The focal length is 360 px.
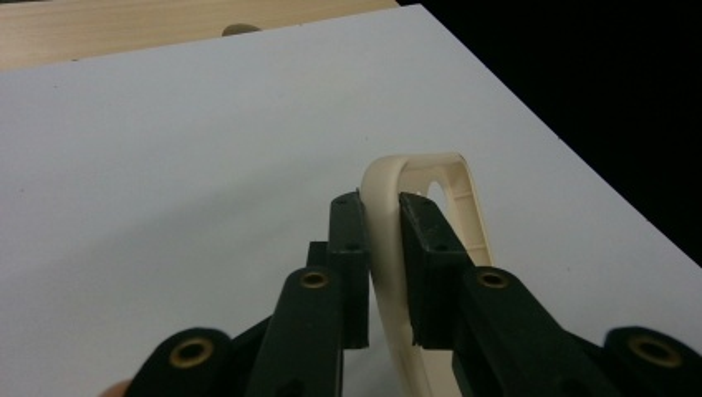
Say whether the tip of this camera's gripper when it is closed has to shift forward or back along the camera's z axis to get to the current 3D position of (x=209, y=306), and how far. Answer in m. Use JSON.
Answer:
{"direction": "forward", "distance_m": 0.090}

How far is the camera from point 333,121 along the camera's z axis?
31.4 centimetres

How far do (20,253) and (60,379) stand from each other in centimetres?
7.0

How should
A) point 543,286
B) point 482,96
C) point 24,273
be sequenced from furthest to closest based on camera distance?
point 482,96 → point 543,286 → point 24,273

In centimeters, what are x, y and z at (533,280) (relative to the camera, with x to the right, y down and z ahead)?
(15.2, 6.8, 29.6)

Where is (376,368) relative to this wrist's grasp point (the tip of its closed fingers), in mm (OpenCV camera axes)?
(6, 96, 104)

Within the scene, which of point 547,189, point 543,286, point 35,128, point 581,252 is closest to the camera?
point 35,128

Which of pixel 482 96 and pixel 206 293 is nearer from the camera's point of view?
pixel 206 293

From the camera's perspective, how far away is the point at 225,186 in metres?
0.247

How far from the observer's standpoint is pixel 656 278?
351 millimetres

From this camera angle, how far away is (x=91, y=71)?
10.17 inches

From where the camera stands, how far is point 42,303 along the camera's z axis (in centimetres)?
17.9

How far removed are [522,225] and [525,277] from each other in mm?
52

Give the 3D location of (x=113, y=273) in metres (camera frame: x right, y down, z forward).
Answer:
(-0.131, 0.041, 0.197)

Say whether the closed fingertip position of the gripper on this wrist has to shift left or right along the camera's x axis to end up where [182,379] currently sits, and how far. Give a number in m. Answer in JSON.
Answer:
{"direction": "left", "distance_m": 0.033}

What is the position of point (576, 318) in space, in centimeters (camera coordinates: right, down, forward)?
(18.5, 9.8, 29.1)

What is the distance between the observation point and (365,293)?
0.265ft

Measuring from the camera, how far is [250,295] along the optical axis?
0.703 ft

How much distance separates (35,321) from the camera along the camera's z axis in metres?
0.174

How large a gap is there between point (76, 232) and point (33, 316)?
0.154 feet

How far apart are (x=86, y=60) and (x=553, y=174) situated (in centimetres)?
43.5

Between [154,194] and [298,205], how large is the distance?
9.3cm

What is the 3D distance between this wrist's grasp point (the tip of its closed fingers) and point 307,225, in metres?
0.144

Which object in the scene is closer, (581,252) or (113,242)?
(113,242)

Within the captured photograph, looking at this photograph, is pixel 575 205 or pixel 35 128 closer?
pixel 35 128

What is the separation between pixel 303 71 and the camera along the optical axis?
1.098 feet

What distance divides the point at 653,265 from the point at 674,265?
0.114 ft
